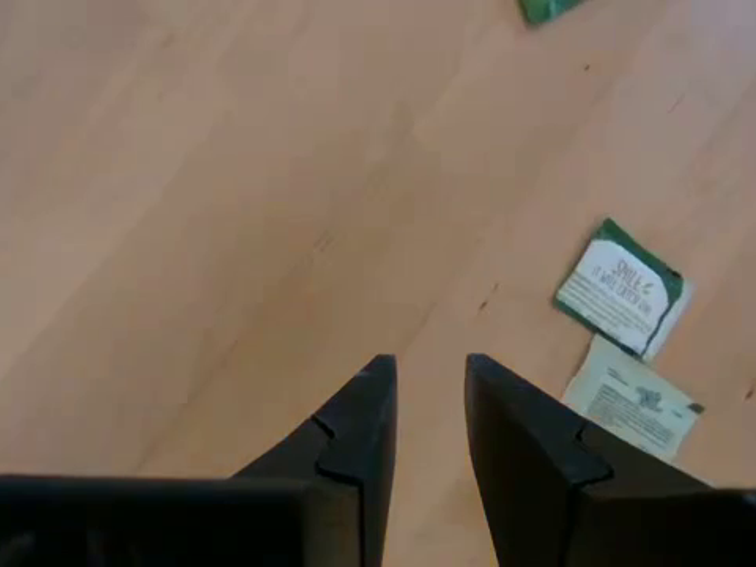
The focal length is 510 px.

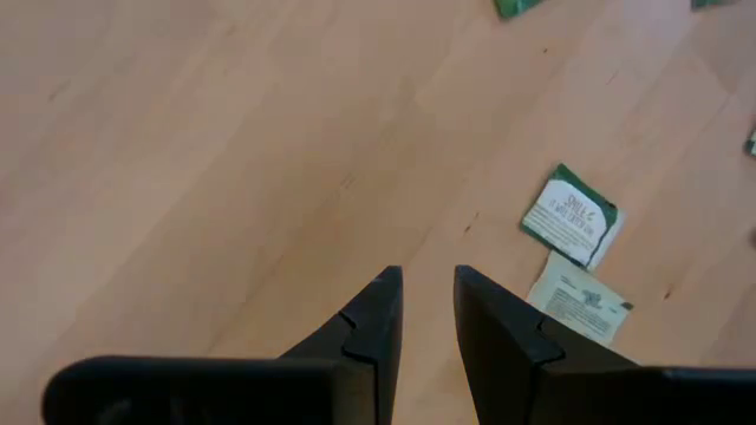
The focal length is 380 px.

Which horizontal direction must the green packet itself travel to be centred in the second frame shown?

left

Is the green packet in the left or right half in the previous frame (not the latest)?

right

